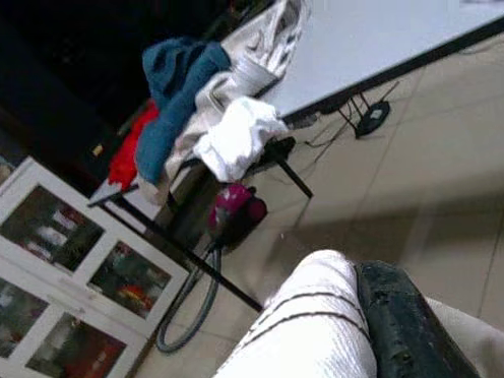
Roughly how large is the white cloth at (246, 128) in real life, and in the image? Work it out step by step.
Actual size ≈ 14.5 cm
Edge pixels: (208, 167), (270, 105)
Apparent size = √((270 - 208)² + (167 - 105)²) = 88 px
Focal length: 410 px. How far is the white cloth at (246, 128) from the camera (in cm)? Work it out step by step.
Distance = focal length · actual size / apparent size = 410 · 14.5 / 88 = 67.6 cm
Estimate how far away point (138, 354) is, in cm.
167.1
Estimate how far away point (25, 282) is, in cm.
147.0
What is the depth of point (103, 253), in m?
1.611
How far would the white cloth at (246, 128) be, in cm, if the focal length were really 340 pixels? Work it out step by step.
Distance = focal length · actual size / apparent size = 340 · 14.5 / 88 = 56.0 cm
